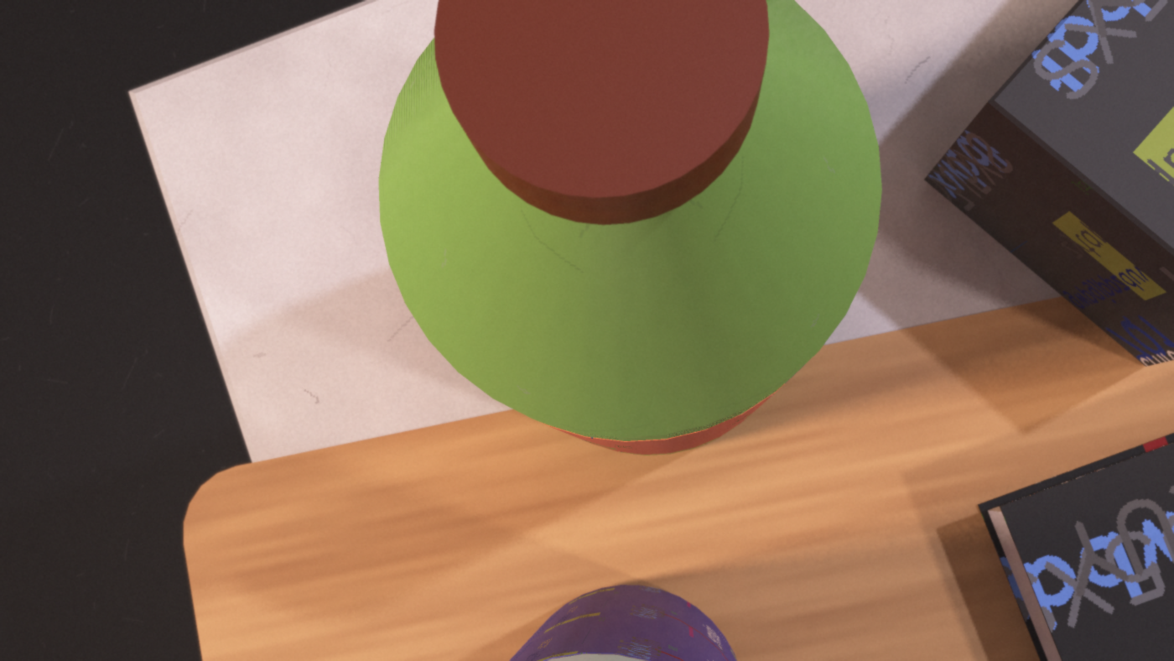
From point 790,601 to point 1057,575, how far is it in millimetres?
61

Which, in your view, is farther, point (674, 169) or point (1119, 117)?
point (1119, 117)

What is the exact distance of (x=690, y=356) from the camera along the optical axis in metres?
0.165

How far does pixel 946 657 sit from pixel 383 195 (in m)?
0.195

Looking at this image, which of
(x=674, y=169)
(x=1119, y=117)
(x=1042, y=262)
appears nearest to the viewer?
(x=674, y=169)

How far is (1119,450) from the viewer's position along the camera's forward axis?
0.316 meters

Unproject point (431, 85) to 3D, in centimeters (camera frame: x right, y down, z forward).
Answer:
(-1.9, -3.1, 16.9)

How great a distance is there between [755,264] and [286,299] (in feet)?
0.658

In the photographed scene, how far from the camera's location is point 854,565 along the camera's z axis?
317 mm

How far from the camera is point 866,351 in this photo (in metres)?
0.323

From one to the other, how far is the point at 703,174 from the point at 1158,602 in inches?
8.36

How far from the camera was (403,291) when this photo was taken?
183mm

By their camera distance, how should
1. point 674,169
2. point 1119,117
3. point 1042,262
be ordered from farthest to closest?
point 1042,262, point 1119,117, point 674,169

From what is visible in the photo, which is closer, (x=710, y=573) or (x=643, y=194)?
(x=643, y=194)

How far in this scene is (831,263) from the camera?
6.72 inches

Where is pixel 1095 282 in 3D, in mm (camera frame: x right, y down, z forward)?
(111, -11, 295)

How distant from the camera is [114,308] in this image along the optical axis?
46.99 inches

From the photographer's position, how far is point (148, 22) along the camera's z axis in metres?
1.220

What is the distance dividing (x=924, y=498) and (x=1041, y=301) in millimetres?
54

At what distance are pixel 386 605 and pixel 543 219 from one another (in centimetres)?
20.0

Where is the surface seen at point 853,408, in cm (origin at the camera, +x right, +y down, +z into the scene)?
(6.3, 1.9, 32.1)

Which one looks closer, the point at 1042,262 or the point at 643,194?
the point at 643,194

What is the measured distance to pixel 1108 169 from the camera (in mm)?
255
